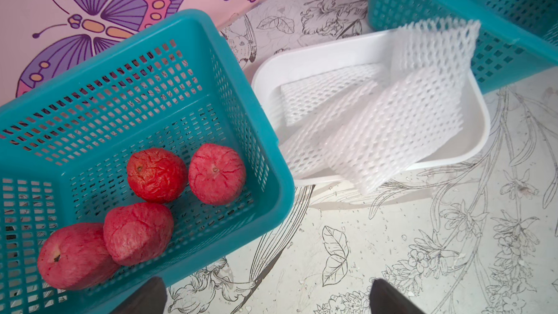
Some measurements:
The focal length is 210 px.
1. Would cropping away the right half of this picture keep the bare round red apple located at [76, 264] in view? Answer in JSON.
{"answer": "yes"}
2. Sliding the bare round red apple straight sideways out of the frame, which way is the shorter trip, right or left? Answer in JSON.
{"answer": "left"}
3. To drag the teal plastic basket located at [161, 92] toward the middle of the image, which side of it do you hold, right or left? Answer in JSON.
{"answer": "right"}
